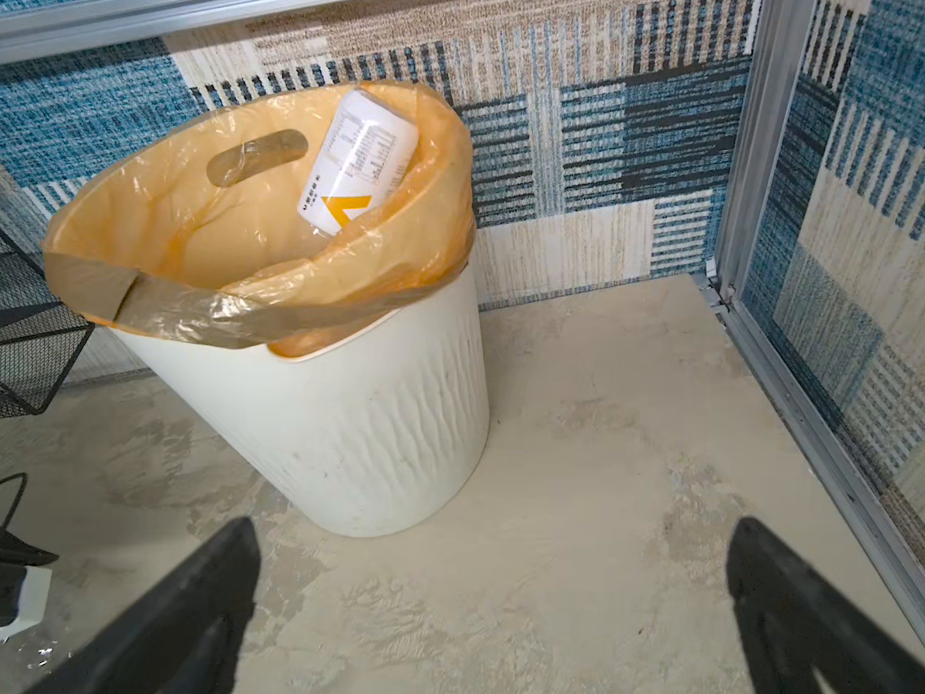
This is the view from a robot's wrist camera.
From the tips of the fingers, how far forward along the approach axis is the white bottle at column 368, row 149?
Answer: Around 303 mm
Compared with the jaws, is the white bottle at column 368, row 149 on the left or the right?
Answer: Left
